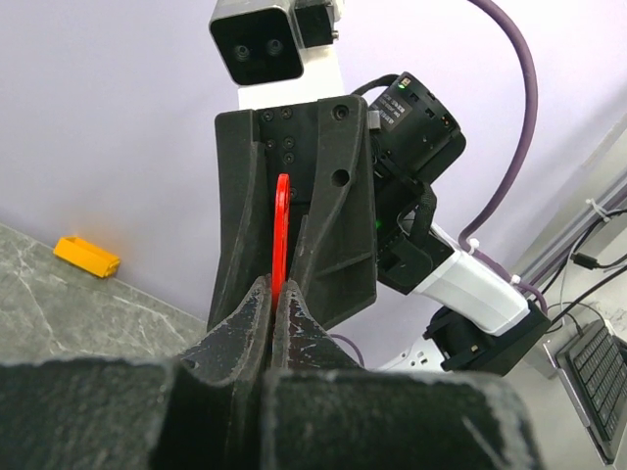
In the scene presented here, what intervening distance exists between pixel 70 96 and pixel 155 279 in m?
0.360

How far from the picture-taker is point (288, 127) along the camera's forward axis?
0.711ft

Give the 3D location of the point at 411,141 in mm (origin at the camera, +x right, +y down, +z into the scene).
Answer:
(64, -61, 278)

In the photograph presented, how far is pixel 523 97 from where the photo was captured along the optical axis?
0.650m

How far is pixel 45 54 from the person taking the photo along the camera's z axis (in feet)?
2.101

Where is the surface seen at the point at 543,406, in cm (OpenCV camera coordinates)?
(59.6, 44.7, 111.0)

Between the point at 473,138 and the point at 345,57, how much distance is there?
0.241 meters

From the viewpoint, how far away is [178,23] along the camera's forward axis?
24.03 inches

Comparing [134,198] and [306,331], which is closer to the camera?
[306,331]

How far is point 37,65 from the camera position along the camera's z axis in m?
0.649

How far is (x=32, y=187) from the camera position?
0.750m

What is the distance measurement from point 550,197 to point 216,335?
2.578 feet

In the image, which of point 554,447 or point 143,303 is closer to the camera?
point 143,303

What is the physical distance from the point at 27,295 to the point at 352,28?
0.654m

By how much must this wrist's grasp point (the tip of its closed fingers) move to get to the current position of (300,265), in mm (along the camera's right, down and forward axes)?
(7, -6, 18)

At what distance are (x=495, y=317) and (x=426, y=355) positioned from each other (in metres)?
0.106

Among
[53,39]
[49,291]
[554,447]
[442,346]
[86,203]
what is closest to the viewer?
[442,346]

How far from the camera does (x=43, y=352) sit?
1.976 feet

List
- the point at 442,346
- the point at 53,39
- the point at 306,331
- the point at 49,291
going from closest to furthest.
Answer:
the point at 306,331 → the point at 442,346 → the point at 53,39 → the point at 49,291

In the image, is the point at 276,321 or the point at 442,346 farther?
the point at 442,346

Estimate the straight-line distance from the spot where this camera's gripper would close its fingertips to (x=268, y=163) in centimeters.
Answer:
9.2

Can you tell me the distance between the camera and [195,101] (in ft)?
2.171

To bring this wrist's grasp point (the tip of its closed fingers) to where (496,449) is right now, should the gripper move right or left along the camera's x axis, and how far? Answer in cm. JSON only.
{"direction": "right", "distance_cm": 2.5}

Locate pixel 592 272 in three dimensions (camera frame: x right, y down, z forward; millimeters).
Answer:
(452, 61, 699)

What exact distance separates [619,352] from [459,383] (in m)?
1.001

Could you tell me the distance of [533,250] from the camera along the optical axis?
0.774 metres

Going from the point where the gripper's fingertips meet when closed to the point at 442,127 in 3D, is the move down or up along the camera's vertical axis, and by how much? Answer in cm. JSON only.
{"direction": "up", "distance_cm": 8.8}
